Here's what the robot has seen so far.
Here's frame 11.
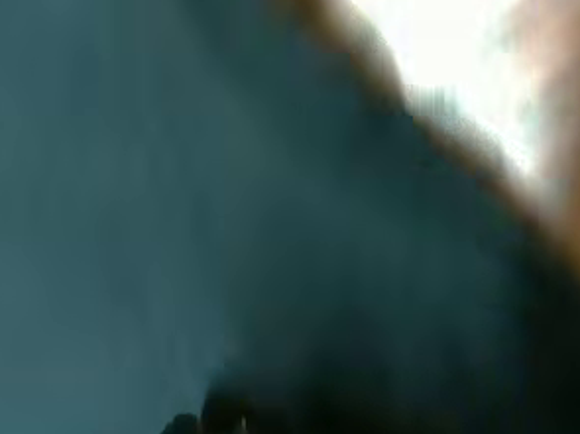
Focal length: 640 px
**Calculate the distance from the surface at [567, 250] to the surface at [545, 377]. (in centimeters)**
1.8

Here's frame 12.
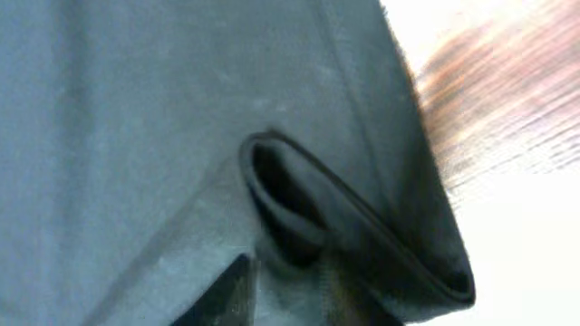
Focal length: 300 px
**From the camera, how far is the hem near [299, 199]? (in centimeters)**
10.1

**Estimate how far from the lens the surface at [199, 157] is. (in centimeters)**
11.4

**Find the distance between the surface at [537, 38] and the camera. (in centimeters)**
7.2

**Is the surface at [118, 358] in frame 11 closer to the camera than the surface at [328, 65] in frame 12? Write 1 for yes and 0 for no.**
0

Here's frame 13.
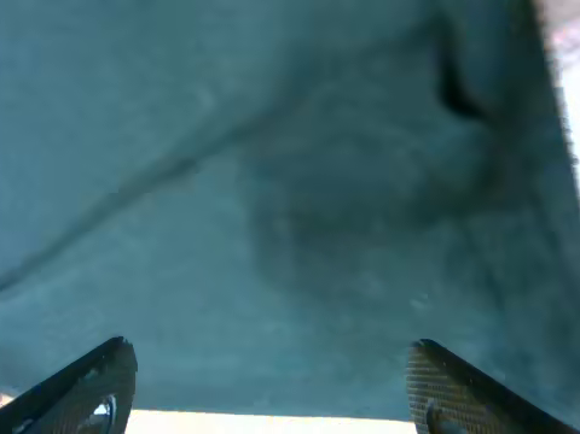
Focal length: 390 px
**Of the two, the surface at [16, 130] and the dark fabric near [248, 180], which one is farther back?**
surface at [16, 130]

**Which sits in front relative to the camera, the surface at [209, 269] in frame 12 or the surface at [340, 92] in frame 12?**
surface at [340, 92] in frame 12

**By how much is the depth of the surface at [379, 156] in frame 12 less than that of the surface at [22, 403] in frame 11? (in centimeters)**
3.6

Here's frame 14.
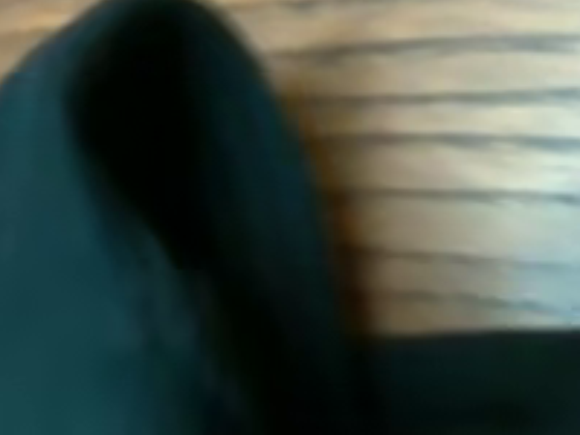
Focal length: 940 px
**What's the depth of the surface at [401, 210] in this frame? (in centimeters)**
14.0

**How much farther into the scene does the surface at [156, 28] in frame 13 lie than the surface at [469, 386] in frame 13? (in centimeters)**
4.4

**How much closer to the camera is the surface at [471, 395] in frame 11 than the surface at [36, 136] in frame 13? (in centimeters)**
6.5

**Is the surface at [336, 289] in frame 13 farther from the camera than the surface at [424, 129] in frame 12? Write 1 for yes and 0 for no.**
1

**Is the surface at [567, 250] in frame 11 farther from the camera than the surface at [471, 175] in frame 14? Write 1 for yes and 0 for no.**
0

